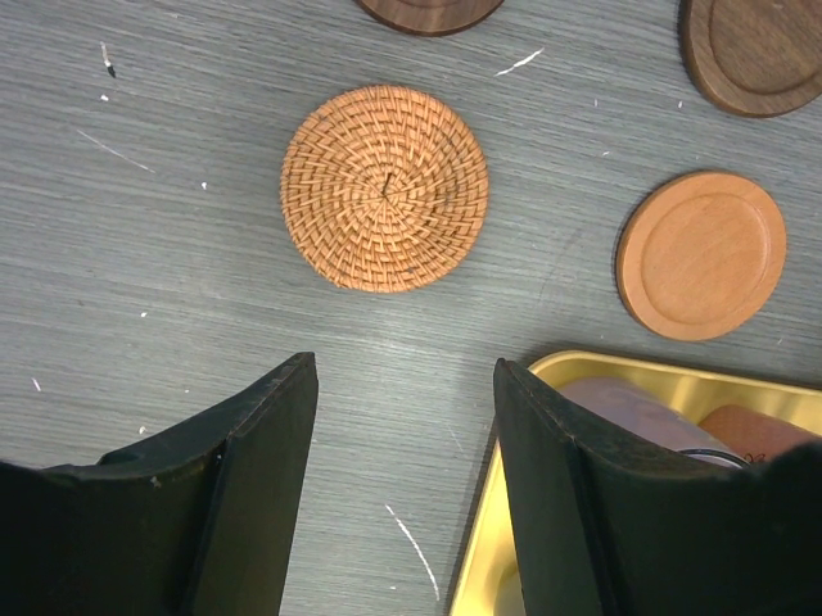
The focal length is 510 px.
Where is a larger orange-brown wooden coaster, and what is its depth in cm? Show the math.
Pixel: (703, 247)
Edges: (638, 319), (765, 192)
Size in pixels = sqrt((765 - 638)^2 + (319 - 192)^2) = 180 px
Physical size ≈ 8.9 cm
Distance = focal length * physical size / size in pixels = 510 * 8.9 / 180 = 25.2 cm
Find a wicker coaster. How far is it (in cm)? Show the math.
Pixel: (383, 185)
Edges: (281, 189), (487, 189)
Size in pixels = 487 - 281 = 206 px
Physical size ≈ 9.7 cm
Distance = focal length * physical size / size in pixels = 510 * 9.7 / 206 = 24.0 cm
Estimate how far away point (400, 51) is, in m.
0.228
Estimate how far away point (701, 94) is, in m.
0.242
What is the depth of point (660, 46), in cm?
23.6
